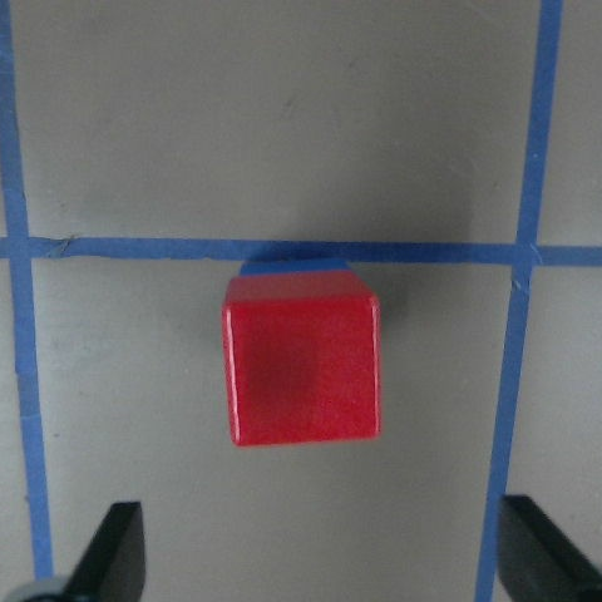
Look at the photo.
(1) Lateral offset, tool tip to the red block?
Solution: 0.003 meters left
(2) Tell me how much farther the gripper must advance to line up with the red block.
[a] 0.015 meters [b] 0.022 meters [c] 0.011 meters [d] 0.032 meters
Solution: d
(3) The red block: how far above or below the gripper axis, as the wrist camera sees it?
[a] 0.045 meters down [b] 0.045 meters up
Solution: b
